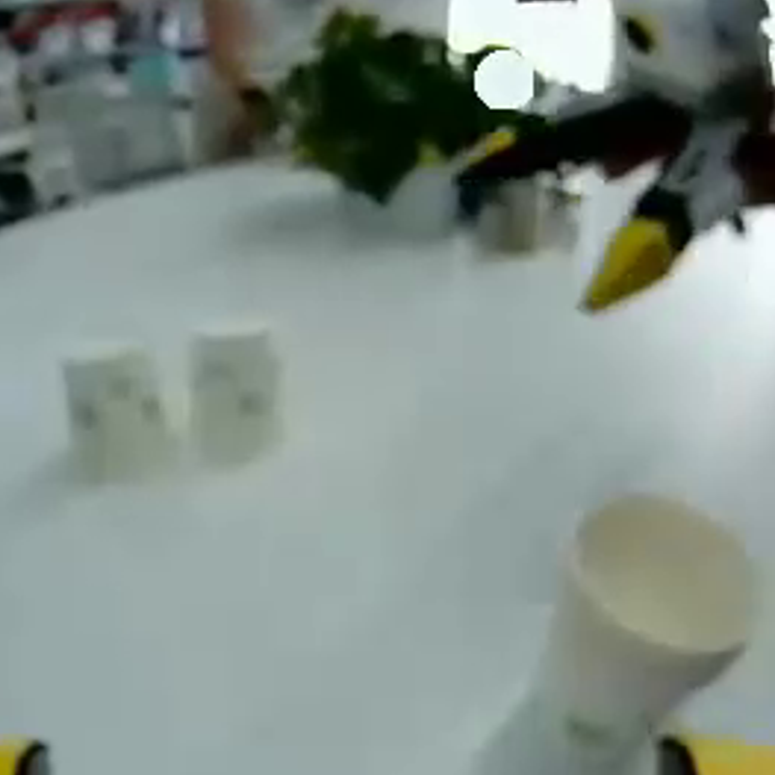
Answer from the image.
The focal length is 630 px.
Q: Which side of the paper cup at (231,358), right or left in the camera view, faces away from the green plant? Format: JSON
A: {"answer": "left"}
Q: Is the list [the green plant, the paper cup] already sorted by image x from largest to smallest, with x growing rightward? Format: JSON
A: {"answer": "yes"}
